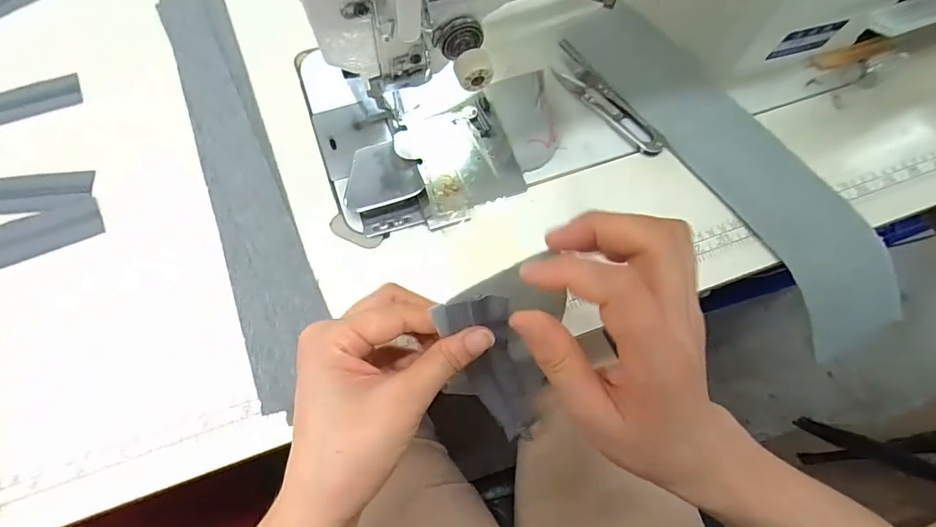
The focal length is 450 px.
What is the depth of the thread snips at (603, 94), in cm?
37.1
